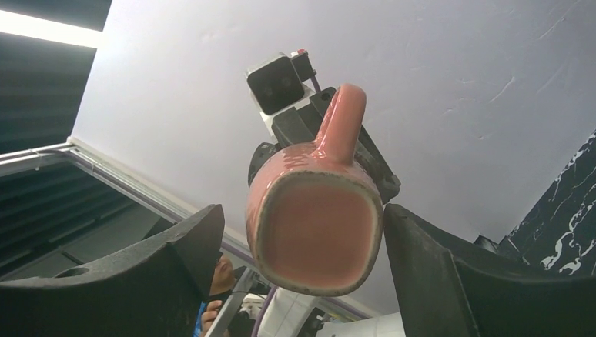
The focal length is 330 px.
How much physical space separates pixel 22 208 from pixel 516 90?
352.8 cm

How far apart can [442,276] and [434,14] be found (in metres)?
0.640

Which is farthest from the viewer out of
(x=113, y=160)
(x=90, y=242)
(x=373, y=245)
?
(x=90, y=242)

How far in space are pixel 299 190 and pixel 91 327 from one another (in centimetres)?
6.7

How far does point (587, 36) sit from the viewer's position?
0.558 m

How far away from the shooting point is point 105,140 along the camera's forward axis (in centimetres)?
81.6

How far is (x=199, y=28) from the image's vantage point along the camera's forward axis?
2.299ft

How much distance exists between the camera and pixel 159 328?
85 millimetres

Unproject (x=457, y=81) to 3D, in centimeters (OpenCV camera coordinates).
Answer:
(30.3, -16.4, 62.0)

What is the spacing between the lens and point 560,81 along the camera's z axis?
58.2 cm

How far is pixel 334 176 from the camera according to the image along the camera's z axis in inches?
4.34

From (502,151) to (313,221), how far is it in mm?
652

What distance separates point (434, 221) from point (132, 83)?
734mm

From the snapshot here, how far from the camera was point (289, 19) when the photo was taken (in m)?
0.657

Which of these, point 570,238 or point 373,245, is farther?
point 570,238

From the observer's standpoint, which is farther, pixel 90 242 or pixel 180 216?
pixel 90 242

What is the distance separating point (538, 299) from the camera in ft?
0.162

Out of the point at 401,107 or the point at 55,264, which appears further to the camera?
the point at 55,264

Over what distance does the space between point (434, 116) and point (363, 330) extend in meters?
0.414

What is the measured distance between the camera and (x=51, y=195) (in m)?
3.017

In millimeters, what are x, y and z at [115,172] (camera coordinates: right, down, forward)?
(-435, 10, 803)

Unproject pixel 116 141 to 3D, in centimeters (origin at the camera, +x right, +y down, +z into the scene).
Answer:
(-43.4, -6.6, 80.9)

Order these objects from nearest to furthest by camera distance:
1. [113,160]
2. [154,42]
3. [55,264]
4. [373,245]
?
[373,245], [154,42], [113,160], [55,264]
